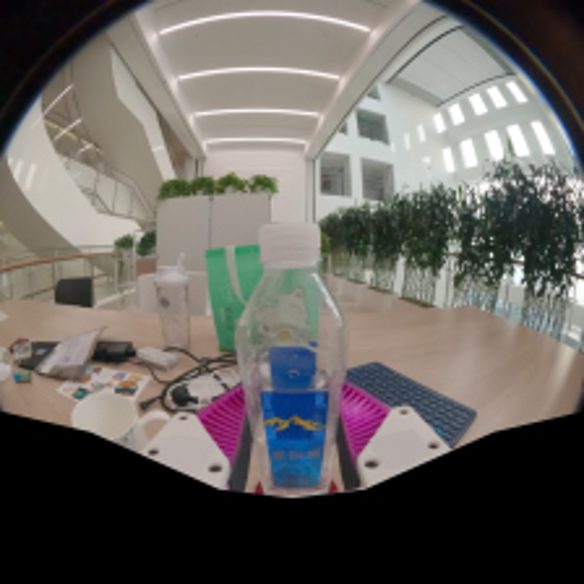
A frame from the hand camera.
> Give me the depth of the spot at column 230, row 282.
51 cm.
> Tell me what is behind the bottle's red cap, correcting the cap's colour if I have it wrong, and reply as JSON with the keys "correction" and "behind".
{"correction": "The bottle's cap is white, not red.", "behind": "a white wall or partition"}
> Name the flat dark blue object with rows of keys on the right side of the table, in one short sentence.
It is a keyboard.
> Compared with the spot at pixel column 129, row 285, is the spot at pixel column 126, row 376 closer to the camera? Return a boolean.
True
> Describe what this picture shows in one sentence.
A wrist or gripper camera looks at a clear plastic bottle held between magenta gripper fingers over a light wooden table scattered with items, in a bright white atrium with tall green plants.
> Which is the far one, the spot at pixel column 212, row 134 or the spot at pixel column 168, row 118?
The spot at pixel column 212, row 134.
